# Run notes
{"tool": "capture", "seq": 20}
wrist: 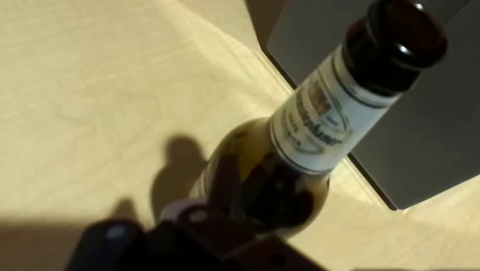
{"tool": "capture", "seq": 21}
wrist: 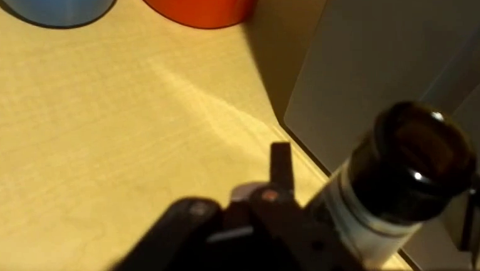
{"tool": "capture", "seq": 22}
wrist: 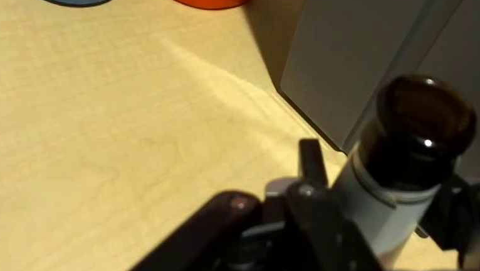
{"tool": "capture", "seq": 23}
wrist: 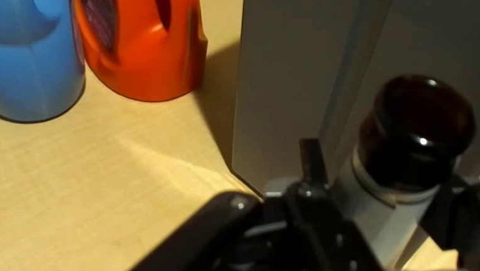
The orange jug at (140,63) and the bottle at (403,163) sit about 42.2 cm from each other.
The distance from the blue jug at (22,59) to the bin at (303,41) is 26.6 cm.
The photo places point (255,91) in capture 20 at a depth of 39.7 cm.
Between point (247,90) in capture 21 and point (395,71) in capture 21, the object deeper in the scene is point (247,90) in capture 21.
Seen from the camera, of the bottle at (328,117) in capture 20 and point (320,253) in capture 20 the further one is point (320,253) in capture 20.
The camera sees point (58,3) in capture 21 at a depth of 38.1 cm.
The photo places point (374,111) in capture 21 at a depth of 30.3 cm.
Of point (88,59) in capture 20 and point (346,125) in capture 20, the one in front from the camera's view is point (346,125) in capture 20.
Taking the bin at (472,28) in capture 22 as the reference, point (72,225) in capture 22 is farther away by 6.4 cm.
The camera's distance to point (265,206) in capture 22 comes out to 12.8 cm.
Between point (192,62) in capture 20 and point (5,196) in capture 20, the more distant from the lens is point (192,62) in capture 20.
